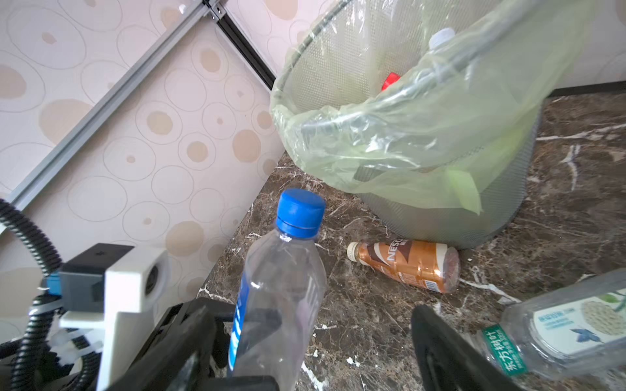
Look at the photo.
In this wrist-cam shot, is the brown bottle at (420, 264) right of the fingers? Yes
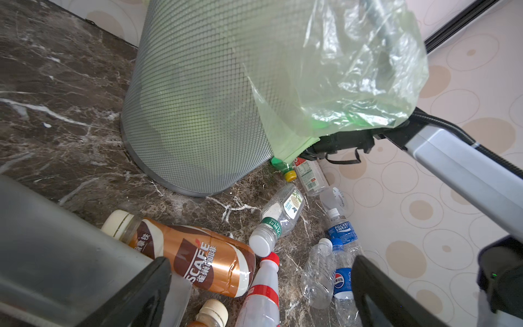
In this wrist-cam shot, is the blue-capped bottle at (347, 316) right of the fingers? Yes
